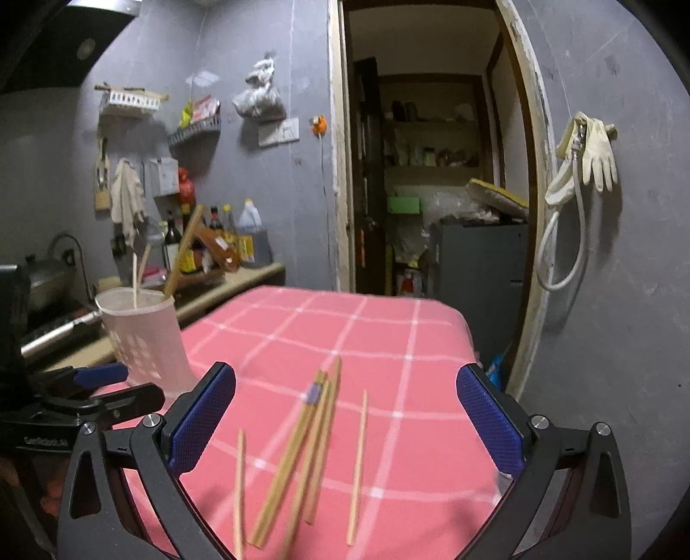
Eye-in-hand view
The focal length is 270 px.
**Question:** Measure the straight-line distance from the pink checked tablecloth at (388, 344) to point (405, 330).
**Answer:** 51 millimetres

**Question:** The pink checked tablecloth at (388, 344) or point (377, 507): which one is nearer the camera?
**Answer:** point (377, 507)

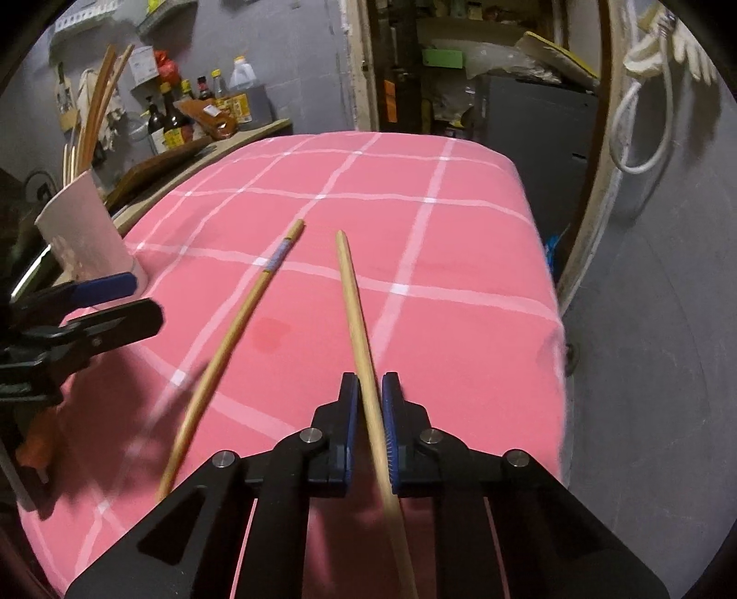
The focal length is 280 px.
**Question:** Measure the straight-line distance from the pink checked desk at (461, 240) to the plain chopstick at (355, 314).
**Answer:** 100 millimetres

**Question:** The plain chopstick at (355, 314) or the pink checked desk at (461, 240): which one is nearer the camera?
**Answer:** the plain chopstick

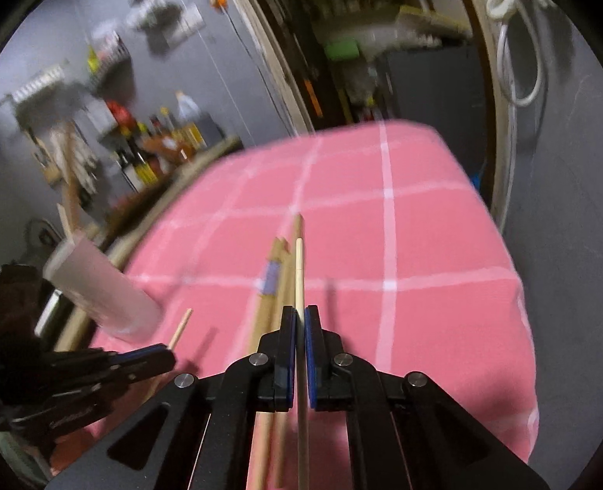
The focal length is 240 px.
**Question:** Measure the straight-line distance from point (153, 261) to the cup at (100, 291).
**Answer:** 145 millimetres

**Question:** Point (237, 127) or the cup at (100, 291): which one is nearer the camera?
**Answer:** the cup at (100, 291)

